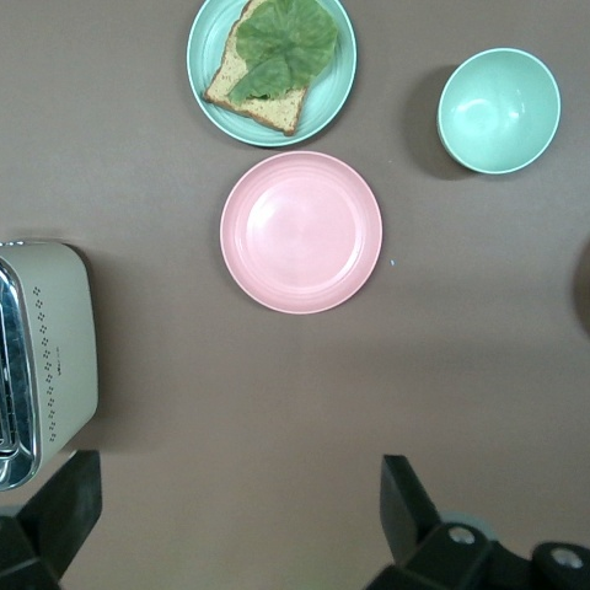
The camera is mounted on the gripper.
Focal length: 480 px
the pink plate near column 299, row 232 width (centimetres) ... 20.3
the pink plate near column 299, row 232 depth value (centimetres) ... 61.0
